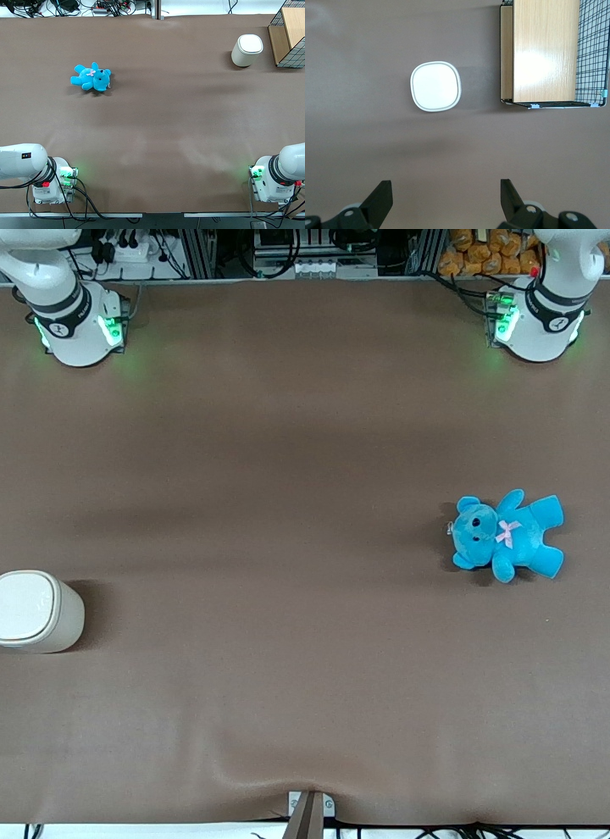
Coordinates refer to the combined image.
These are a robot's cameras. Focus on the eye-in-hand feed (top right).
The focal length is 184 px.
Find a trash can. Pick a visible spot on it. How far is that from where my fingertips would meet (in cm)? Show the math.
Where the fingertips would meet: pixel (448, 177), depth ~ 15.5 cm
Trash can: pixel (436, 87), depth ~ 48.3 cm
Forward = object depth - fingertip depth = 48.3 - 15.5 = 32.8 cm
Right of the fingertips ~ -5.1 cm
Down from the fingertips ~ -12.6 cm
Straight-line distance = sqrt(forward**2 + right**2 + down**2) = sqrt(32.8**2 + (-5.1)**2 + (-12.6)**2) = 35.5 cm
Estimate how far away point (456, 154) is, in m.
0.645
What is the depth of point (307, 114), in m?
0.632
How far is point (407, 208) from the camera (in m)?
0.670
